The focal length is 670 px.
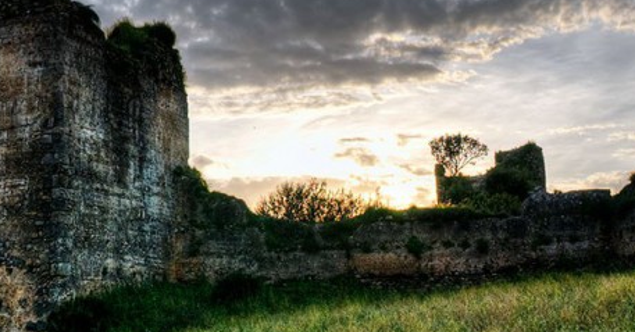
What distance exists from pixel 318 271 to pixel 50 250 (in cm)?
692

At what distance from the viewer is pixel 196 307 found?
1592cm

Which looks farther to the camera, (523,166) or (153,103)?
(523,166)

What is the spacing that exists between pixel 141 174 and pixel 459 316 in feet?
30.9

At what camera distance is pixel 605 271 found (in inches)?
633

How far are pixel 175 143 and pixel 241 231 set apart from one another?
10.4 feet

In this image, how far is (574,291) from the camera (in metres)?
11.4

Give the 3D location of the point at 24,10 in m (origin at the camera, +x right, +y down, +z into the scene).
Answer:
(-6.56, -3.48, 14.78)

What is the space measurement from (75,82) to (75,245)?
3610 millimetres

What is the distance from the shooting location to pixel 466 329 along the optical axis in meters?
8.97

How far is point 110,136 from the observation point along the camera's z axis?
1571 centimetres

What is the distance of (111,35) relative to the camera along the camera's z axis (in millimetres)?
18518

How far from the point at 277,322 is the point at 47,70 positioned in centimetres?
736

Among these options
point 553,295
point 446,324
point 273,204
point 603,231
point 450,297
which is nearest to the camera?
point 446,324

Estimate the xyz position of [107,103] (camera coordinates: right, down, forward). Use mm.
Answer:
(-4994, -1485, 15778)

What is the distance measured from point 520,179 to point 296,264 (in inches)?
378

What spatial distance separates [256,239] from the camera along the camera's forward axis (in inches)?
701

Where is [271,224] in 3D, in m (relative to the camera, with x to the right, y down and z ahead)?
(-1.25, 1.59, 18.17)

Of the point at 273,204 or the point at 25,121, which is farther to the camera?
the point at 273,204

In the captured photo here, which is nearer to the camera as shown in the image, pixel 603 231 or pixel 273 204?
pixel 603 231

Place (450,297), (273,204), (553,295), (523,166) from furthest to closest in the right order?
(273,204) → (523,166) → (450,297) → (553,295)

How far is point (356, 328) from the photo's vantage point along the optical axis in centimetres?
1006

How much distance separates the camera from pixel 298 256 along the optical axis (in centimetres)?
1772
